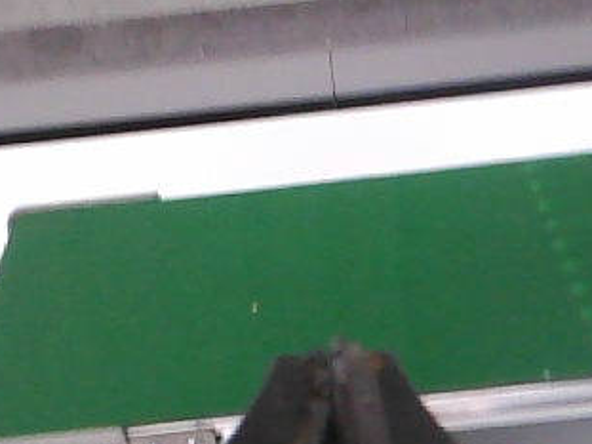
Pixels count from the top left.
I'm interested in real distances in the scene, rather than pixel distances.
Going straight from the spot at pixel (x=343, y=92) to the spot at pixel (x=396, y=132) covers 2.1 inches.
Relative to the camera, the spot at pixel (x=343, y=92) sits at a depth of 25.6 inches.
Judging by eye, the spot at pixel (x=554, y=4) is 23.7 inches from the camera.
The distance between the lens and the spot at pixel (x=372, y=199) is 18.2 inches.
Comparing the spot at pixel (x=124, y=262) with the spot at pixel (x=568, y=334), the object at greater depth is the spot at pixel (x=124, y=262).
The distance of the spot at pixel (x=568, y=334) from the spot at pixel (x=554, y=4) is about 11.7 inches.
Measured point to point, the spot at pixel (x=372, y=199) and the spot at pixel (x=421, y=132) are 6.8 inches apart.
